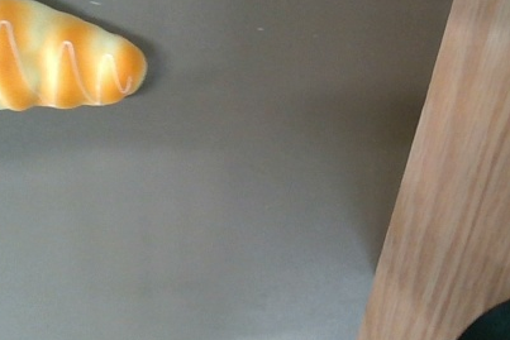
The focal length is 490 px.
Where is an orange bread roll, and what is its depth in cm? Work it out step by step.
Position in the image: (0, 51)
Edge pixels: (33, 1), (33, 105)
Span in pixels = 105 - 1 = 104 px
Real span ~ 5.5 cm
Depth = focal length * real span / span in pixels = 490 * 5.5 / 104 = 25.9 cm
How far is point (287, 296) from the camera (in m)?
0.445
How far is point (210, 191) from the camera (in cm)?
36.7
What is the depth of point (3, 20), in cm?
24.5
